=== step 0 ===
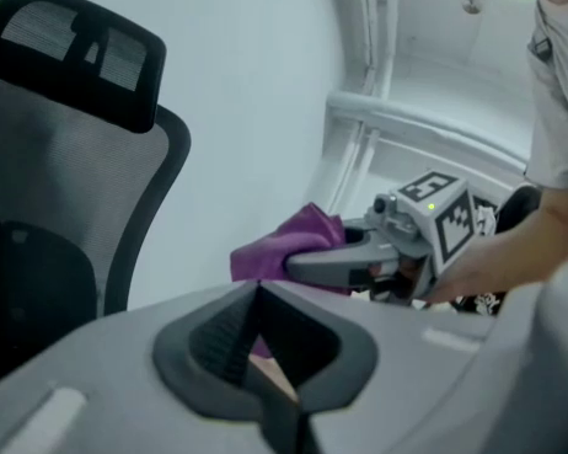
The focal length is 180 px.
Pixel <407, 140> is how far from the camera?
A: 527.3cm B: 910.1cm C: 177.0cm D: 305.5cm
C
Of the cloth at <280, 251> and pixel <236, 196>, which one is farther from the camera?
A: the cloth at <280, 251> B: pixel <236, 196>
B
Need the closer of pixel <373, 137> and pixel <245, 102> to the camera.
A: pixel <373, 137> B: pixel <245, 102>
B
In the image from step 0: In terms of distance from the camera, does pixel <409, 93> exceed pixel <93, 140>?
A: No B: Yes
B
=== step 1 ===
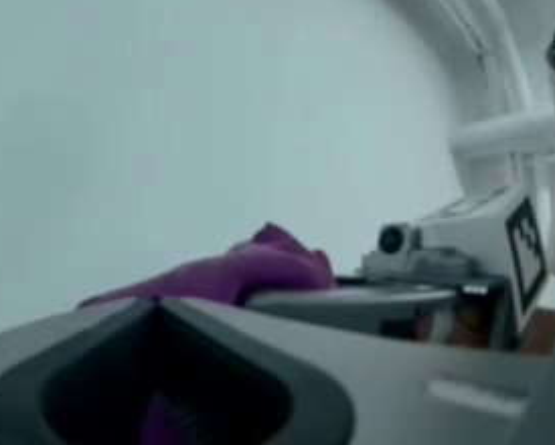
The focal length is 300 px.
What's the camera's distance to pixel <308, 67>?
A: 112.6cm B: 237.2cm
A
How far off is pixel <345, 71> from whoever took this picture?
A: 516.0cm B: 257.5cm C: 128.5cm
C
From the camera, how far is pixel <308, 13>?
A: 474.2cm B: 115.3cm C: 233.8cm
B
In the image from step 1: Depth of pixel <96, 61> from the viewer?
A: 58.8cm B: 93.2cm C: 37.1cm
A
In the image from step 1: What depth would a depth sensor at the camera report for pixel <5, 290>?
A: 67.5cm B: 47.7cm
B
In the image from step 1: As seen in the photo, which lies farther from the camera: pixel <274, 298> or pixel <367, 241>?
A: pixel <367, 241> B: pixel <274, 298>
A
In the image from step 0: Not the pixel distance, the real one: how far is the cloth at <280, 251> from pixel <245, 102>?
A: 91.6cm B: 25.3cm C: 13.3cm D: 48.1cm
A
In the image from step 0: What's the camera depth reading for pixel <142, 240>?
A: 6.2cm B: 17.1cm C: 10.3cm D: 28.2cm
D
